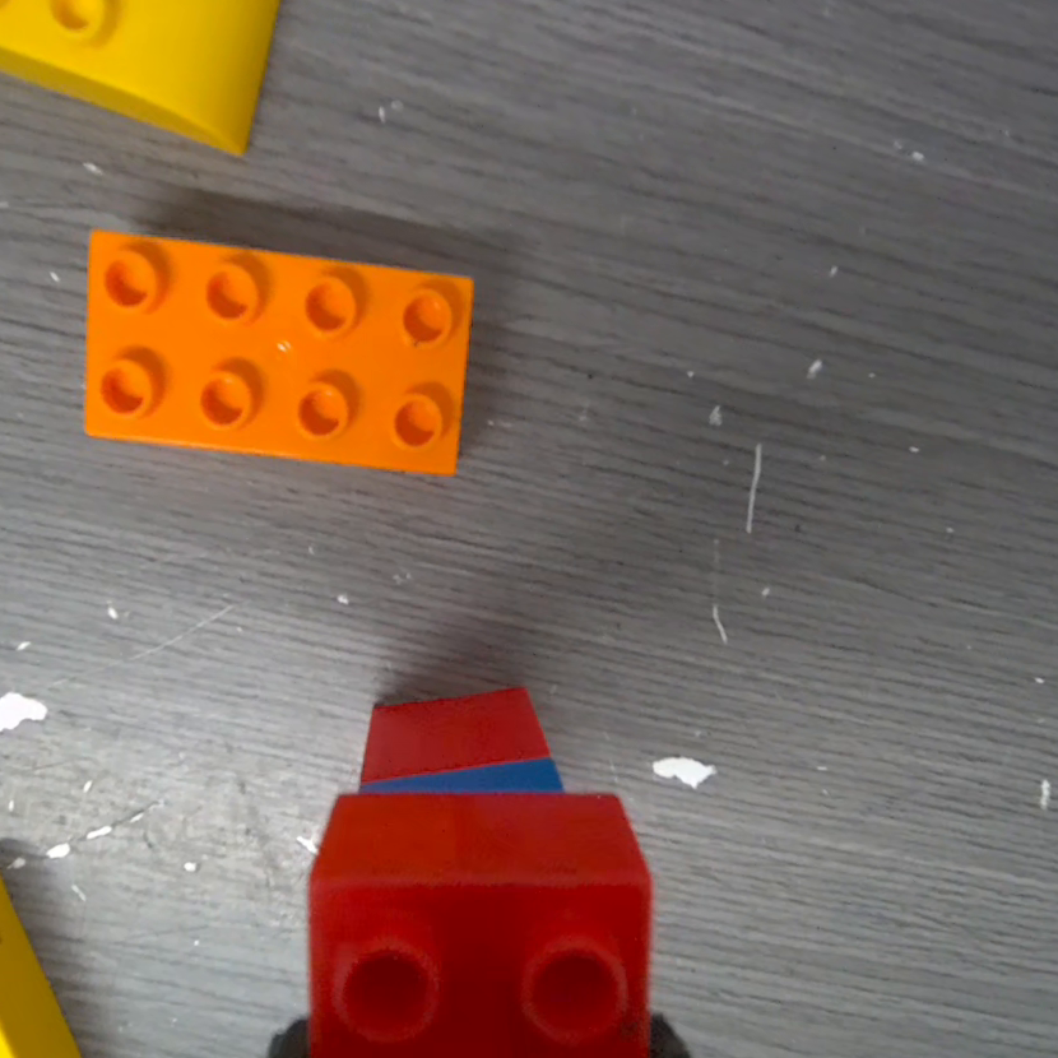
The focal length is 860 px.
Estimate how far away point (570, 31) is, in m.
0.152
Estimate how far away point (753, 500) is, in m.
0.167
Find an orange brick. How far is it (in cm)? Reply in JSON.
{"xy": [268, 353], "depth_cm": 14.0}
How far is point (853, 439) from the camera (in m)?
0.166
